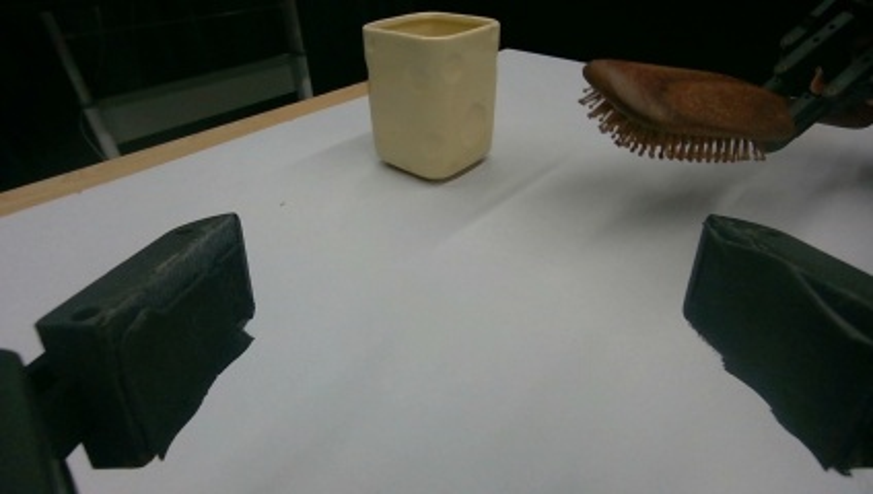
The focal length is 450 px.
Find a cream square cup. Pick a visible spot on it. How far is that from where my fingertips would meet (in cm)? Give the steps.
Where the fingertips would meet: at (476, 255), depth ≈ 11.2 cm
Cream square cup: at (429, 48), depth ≈ 29.3 cm
Ahead = object depth - fingertip depth = 29.3 - 11.2 = 18.1 cm
Right of the fingertips ≈ -1.5 cm
Down from the fingertips ≈ -13.3 cm
Straight-line distance = √(ahead² + right² + down²) = √(18.1² + (-1.5)² + (-13.3)²) = 22.5 cm
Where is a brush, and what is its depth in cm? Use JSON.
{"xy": [678, 114], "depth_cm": 24.8}
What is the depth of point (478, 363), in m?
0.217
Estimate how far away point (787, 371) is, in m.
0.069
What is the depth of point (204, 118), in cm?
165.7
